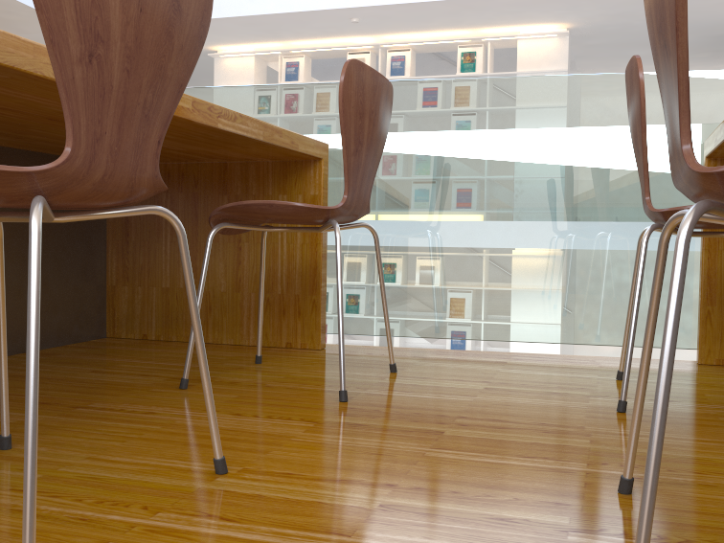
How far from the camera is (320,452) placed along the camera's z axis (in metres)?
1.29

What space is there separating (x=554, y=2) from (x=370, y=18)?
162cm

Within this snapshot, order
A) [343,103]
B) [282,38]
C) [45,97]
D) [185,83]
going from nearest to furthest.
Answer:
[185,83] → [45,97] → [343,103] → [282,38]

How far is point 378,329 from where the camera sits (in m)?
2.58

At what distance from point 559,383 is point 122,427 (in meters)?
1.03

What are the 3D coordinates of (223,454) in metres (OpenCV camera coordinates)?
(-0.21, 0.28, 1.27)

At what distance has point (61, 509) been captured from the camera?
3.24 ft

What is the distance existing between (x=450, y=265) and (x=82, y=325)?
1129mm

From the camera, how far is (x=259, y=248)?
2.52m

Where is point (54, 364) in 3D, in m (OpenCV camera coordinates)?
(-0.78, 0.23, 2.11)

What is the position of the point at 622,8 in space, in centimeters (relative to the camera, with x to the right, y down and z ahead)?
(222, -225, 740)

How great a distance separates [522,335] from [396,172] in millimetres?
604

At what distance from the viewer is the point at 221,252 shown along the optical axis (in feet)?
8.39

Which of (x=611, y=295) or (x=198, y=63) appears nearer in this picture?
(x=611, y=295)

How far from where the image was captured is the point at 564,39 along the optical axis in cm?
807

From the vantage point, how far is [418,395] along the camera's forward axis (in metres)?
1.78

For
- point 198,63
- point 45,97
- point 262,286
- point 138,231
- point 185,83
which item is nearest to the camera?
point 185,83

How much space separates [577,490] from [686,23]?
62cm

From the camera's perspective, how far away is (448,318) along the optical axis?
253 cm

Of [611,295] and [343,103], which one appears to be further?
[611,295]

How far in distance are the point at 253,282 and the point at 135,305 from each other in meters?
0.41

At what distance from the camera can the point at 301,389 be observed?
1832 millimetres

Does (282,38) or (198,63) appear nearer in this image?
(282,38)
